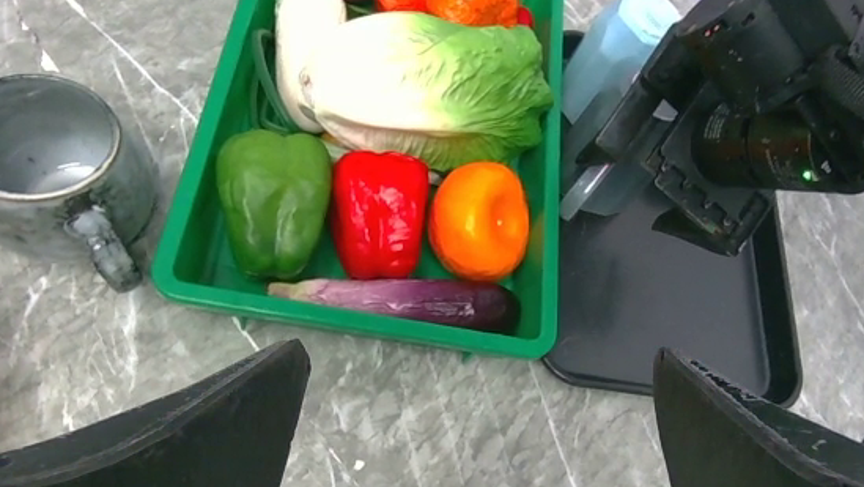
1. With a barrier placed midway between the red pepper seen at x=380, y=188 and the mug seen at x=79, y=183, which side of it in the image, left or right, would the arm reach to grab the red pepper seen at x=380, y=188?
Right.
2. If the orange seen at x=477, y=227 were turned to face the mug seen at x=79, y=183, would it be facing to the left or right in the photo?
Left.
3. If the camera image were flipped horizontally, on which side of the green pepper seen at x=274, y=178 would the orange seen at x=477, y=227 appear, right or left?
Left.
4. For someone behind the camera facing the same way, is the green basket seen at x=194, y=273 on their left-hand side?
Yes.
